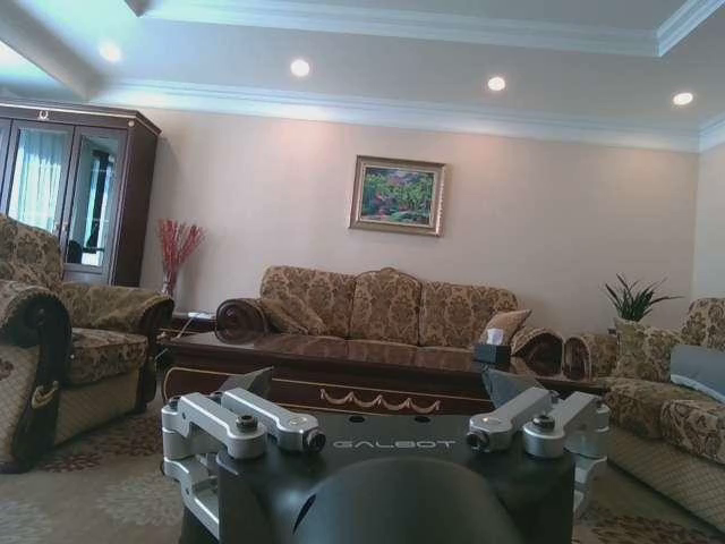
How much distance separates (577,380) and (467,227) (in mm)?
2272

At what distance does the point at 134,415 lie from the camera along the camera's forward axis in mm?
2362

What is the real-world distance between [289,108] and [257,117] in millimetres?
297

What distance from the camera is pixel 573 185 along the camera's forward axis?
12.567 feet

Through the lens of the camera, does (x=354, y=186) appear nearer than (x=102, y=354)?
No

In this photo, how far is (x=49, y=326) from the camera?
1614 mm

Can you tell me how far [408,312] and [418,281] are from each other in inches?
11.18

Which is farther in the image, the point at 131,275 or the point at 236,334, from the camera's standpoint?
the point at 131,275

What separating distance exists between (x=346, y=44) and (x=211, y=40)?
1.006 meters

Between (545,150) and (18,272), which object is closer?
(18,272)

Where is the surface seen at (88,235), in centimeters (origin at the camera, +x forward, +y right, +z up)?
(362.6, -220.9, 33.7)

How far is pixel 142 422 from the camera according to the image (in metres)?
2.262

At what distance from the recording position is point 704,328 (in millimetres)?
2471

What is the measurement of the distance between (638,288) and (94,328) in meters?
4.021

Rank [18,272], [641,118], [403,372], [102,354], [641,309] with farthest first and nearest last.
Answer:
[641,118] > [641,309] > [18,272] > [102,354] > [403,372]

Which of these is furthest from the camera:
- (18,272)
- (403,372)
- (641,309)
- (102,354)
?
(641,309)

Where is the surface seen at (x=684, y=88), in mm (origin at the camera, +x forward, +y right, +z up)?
(3253, 2433, 1390)

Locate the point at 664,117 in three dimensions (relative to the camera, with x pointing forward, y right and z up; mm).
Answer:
(3690, 2590, 1338)

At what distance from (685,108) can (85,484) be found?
4590mm

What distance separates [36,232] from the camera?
7.661 feet

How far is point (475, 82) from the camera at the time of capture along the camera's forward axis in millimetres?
3460

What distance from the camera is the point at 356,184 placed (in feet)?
12.765

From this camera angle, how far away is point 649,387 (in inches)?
81.10
